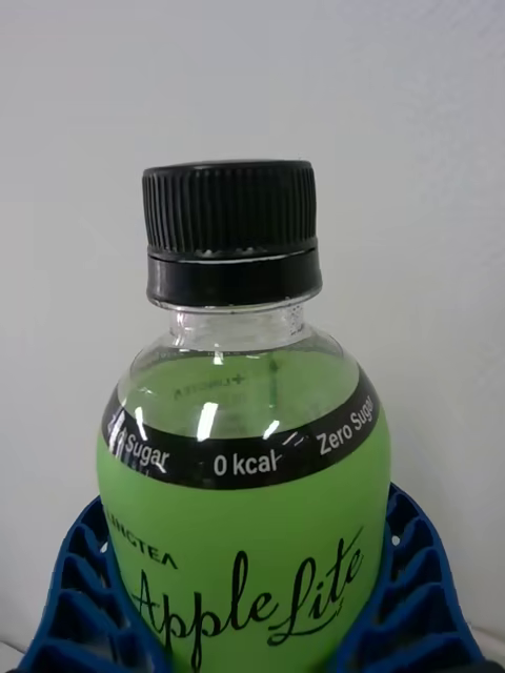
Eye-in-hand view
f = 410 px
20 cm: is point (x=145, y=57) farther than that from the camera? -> yes
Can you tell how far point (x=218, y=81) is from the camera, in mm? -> I'd say 264 mm.
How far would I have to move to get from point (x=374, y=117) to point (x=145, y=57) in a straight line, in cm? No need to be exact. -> I'd say 16 cm.
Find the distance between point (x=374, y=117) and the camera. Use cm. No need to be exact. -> Somewhere near 24 cm.
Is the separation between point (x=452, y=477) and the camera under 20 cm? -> no
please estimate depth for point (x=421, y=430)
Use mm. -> Maybe 256 mm.
